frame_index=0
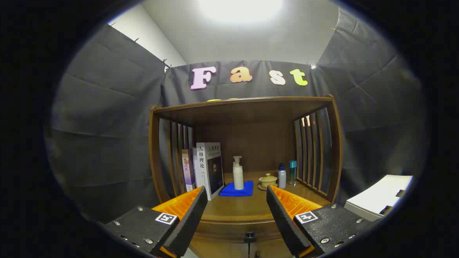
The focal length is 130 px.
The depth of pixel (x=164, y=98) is 112.5 centimetres.
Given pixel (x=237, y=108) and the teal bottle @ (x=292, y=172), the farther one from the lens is the teal bottle @ (x=292, y=172).
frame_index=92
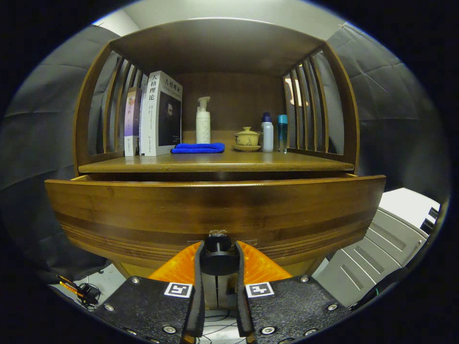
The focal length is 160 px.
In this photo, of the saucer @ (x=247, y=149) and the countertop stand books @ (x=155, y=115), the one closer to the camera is the countertop stand books.
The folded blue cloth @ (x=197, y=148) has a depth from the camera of 41.0 centimetres.
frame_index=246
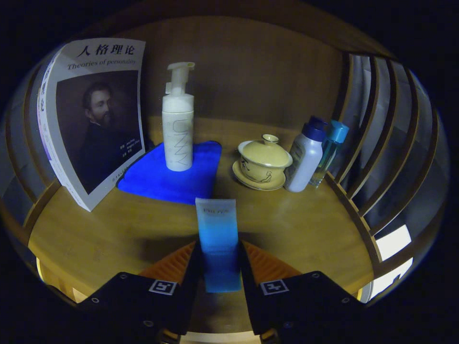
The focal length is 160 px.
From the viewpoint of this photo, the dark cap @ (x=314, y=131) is 18.4 centimetres away.
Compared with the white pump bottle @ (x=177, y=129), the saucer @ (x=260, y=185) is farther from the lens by 4.1 centimetres.
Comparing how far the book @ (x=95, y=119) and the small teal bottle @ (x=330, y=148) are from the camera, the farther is the small teal bottle.
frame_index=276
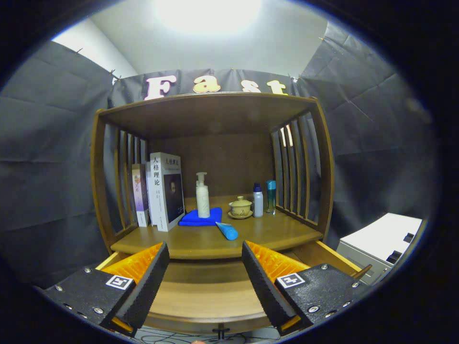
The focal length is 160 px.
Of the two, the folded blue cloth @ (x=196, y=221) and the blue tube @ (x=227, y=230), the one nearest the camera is the blue tube.
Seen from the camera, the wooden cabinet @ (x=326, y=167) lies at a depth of 31.7 centimetres.
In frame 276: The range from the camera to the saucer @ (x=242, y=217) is 51.4 centimetres.
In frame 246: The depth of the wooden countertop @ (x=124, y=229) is 13.9 centimetres.
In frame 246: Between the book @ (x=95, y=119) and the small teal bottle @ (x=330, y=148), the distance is 34.8 centimetres.
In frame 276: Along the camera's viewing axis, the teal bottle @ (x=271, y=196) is 56.7 centimetres out.
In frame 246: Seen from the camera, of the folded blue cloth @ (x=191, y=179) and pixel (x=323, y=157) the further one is pixel (x=323, y=157).
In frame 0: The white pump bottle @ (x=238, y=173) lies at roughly 51.5 centimetres from the camera.
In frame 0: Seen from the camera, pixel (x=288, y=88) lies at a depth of 110.7 centimetres.
